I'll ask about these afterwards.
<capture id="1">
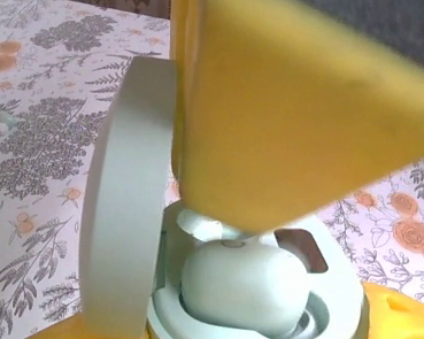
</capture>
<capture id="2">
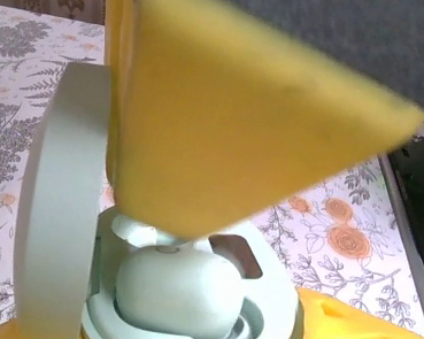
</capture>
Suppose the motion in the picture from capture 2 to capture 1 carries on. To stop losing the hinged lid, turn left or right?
Right
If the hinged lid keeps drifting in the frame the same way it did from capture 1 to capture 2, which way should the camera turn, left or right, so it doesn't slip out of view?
Left
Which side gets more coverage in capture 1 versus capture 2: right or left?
Left
